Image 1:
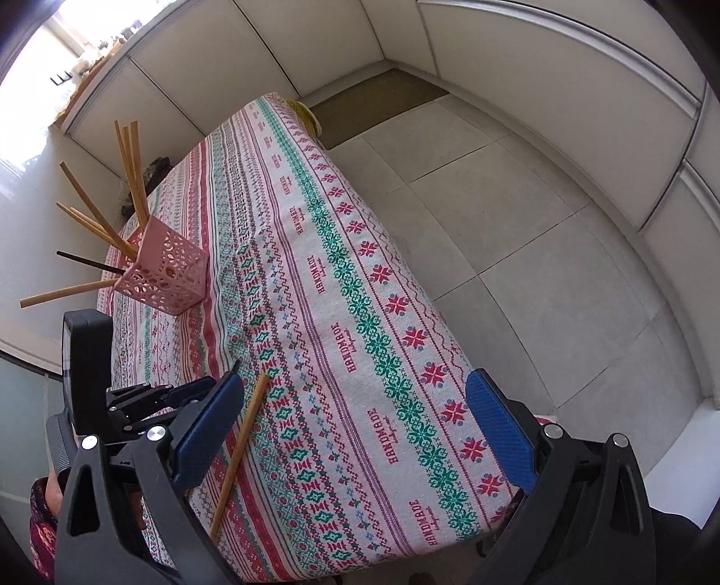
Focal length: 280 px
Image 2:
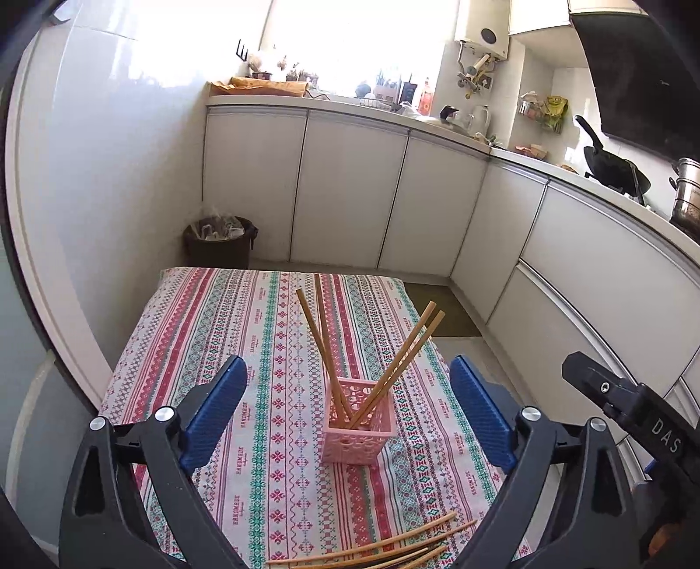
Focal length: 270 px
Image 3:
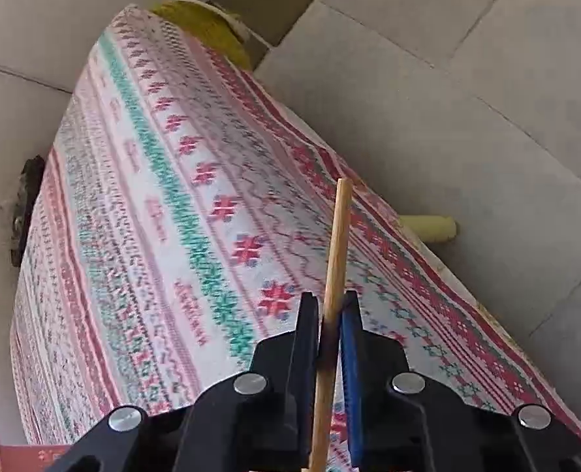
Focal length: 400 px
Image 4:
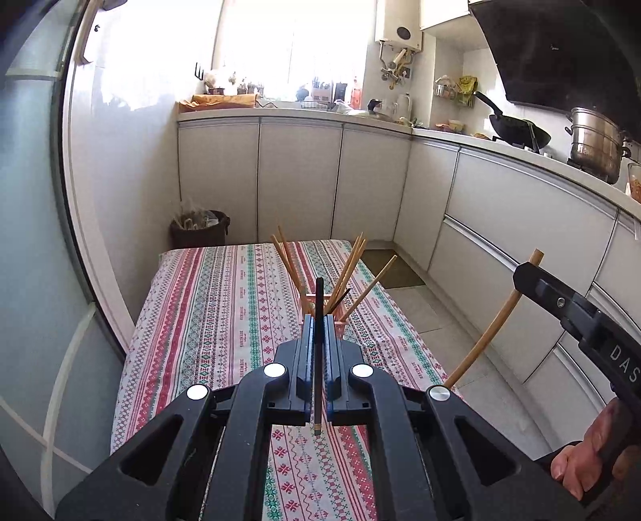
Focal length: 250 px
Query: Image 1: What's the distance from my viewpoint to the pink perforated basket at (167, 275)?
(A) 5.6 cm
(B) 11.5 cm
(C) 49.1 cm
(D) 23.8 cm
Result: (D) 23.8 cm
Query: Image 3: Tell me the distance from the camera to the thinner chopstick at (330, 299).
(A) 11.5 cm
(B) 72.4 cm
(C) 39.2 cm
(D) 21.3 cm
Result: (A) 11.5 cm
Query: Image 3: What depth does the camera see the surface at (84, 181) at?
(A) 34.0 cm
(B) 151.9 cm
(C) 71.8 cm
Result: (A) 34.0 cm
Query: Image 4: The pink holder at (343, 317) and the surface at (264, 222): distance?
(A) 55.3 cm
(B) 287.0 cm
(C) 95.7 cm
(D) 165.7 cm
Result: (C) 95.7 cm
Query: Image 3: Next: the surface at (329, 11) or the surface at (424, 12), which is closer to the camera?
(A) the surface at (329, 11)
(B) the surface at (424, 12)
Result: (B) the surface at (424, 12)
